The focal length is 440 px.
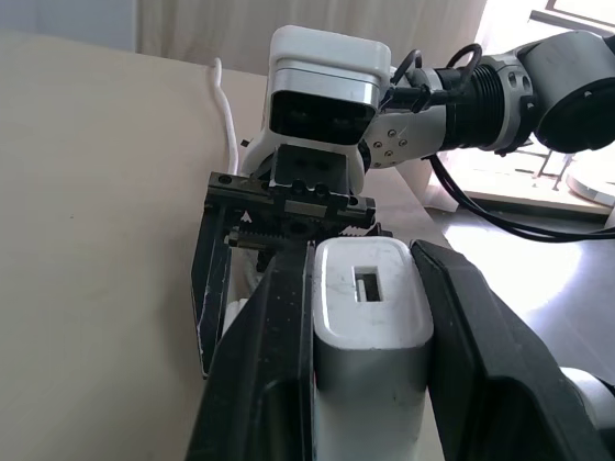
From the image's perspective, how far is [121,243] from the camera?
0.812 feet

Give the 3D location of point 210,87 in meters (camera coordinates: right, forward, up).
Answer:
(-0.116, 0.515, 0.171)

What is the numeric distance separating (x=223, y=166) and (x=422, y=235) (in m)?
0.168

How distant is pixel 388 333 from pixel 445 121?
0.240 meters

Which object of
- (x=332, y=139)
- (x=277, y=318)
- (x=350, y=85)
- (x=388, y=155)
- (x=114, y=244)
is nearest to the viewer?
(x=277, y=318)

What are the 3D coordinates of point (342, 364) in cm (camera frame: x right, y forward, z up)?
(0.6, 7.5, -2.3)

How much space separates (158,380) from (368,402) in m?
0.126

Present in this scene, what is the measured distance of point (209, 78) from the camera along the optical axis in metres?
0.542

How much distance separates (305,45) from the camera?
0.158m

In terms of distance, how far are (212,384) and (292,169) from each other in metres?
0.148

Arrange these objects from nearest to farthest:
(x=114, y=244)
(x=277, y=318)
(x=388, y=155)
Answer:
(x=277, y=318)
(x=114, y=244)
(x=388, y=155)

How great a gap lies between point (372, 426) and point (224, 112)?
16.07 inches

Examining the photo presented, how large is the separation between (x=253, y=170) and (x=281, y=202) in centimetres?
3.8

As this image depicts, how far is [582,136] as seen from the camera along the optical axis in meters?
0.288

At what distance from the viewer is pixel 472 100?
0.280 m

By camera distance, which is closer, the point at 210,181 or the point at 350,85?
the point at 350,85

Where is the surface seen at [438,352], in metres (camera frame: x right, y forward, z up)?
(0.022, 0.073, -0.021)

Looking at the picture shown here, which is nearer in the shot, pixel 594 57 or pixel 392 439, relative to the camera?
pixel 392 439

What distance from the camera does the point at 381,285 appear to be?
0.084 m

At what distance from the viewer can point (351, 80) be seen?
0.160 metres

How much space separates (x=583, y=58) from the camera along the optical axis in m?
0.271

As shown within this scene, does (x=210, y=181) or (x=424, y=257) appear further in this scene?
(x=210, y=181)

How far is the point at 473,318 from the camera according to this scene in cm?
6.7
